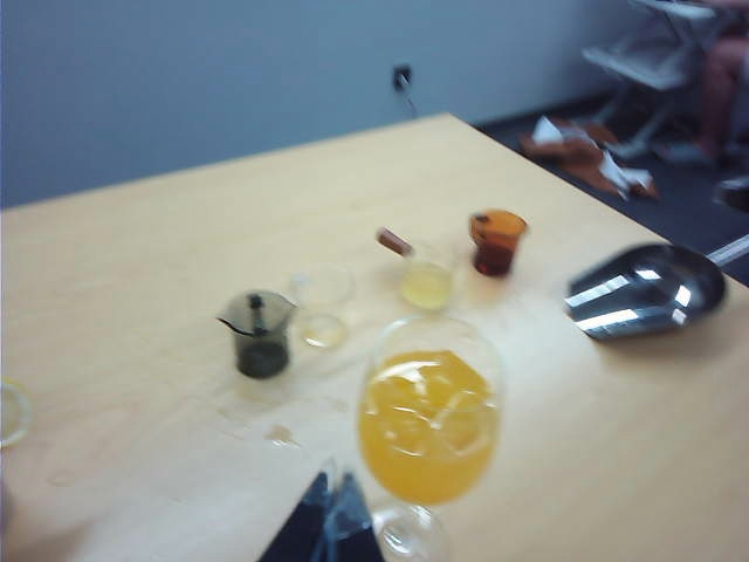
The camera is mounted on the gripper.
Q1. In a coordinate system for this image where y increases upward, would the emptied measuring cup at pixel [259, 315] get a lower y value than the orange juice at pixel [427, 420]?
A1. no

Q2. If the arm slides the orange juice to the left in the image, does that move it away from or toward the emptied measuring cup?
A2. toward

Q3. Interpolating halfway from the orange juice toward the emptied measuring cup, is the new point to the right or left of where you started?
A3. left

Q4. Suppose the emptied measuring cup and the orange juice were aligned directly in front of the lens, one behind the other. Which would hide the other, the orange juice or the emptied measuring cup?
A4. the orange juice

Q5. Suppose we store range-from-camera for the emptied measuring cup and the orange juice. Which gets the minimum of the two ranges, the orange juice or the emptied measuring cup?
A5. the orange juice

